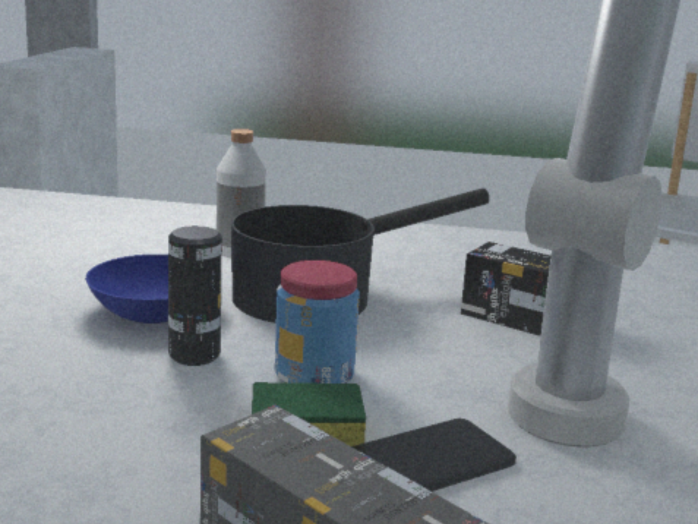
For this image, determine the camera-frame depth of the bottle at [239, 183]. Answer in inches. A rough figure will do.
~47 inches.
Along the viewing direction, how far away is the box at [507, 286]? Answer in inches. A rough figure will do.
~41 inches.
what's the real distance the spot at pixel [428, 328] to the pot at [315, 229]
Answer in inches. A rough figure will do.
~8 inches.
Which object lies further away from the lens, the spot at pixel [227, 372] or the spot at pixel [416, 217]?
The spot at pixel [416, 217].
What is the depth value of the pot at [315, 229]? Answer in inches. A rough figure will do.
~45 inches.
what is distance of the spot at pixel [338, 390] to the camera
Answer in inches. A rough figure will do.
~32 inches.
